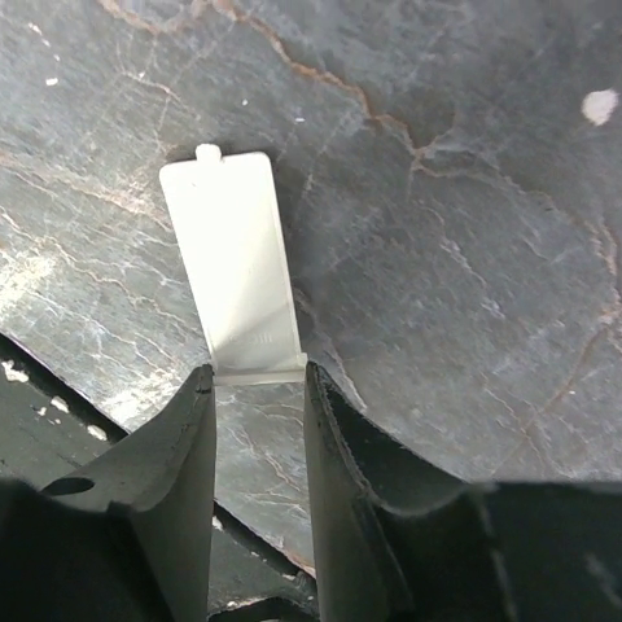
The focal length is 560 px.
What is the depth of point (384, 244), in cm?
13.2
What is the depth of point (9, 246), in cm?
13.6
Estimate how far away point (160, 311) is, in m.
0.146
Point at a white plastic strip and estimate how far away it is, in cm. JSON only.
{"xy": [218, 188], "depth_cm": 11.7}
